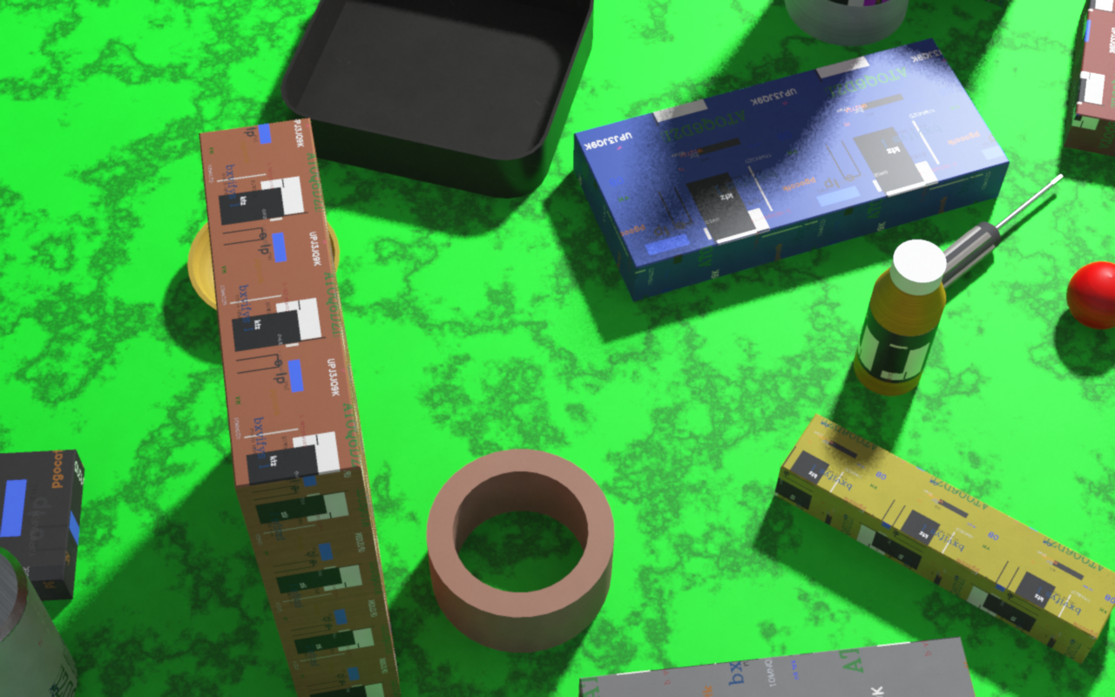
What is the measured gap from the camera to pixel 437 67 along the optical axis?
4.074 ft

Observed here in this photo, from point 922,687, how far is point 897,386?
0.226 meters

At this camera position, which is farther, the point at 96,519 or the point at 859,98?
the point at 859,98

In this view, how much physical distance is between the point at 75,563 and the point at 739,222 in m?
0.454

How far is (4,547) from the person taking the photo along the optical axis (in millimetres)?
1012

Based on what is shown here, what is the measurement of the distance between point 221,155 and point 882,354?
424 millimetres

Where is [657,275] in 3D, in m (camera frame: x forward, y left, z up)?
(1.122, -0.063, 0.046)

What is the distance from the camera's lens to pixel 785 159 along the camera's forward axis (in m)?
1.154

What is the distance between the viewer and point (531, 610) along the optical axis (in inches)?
38.12

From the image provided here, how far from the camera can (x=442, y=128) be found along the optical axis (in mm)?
1212

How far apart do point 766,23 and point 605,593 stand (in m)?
0.466

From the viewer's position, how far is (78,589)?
40.38 inches

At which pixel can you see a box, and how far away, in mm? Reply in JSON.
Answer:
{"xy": [786, 167], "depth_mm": 1150}

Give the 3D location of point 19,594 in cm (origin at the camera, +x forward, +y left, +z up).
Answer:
(89.1, 26.9, -12.3)

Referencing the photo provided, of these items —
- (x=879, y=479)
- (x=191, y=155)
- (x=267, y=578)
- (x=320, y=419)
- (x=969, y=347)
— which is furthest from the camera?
(x=191, y=155)

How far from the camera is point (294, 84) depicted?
1.206 metres

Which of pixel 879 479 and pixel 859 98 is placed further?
pixel 859 98

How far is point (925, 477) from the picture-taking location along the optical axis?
103.0 cm
